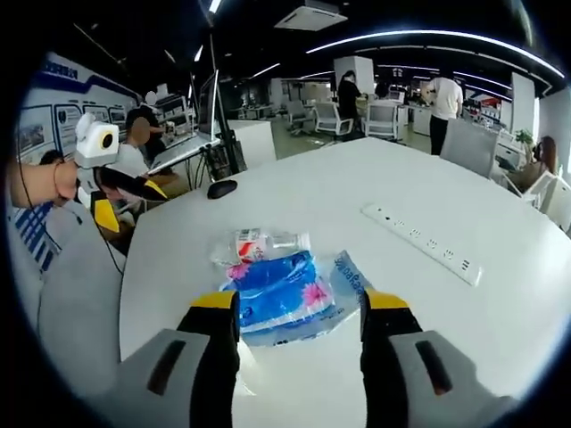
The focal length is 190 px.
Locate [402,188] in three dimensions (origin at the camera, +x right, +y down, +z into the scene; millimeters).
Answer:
(301, -53, 466)

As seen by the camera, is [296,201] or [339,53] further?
[339,53]

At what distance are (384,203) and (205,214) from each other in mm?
461

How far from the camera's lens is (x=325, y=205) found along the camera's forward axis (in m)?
0.441

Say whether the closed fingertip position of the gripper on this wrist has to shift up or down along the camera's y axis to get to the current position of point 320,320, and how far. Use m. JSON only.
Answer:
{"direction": "down", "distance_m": 0.087}

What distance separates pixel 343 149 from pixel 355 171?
26.0cm

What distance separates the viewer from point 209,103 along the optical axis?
535 millimetres

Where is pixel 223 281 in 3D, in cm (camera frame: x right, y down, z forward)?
(-12.1, 12.4, 28.3)

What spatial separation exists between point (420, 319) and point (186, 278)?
391 millimetres

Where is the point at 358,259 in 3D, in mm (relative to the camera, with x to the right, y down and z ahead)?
(105, 87, 296)

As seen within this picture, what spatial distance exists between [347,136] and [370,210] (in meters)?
3.075

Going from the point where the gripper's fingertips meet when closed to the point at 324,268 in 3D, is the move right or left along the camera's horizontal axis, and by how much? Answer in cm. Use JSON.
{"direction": "right", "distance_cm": 3.4}

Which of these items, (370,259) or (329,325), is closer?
(329,325)

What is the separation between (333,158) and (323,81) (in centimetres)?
561.1

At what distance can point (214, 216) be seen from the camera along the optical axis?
45.6cm

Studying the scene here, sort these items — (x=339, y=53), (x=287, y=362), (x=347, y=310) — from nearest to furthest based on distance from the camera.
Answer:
(x=287, y=362) → (x=347, y=310) → (x=339, y=53)

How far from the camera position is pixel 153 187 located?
23.9cm

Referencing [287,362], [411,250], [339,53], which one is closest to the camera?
[287,362]

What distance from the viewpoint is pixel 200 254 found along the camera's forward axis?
0.341 meters

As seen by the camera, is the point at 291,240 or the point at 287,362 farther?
the point at 291,240

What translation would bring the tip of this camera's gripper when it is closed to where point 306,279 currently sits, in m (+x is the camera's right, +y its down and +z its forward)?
(0.003, 0.038, 0.104)

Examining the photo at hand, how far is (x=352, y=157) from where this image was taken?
70.4 cm

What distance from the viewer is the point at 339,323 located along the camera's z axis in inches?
7.70

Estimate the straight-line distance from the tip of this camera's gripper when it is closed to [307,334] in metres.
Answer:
0.114

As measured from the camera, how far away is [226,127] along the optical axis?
2.231ft

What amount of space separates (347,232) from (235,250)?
0.211 m

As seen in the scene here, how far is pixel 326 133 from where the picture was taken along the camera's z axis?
2.992 m
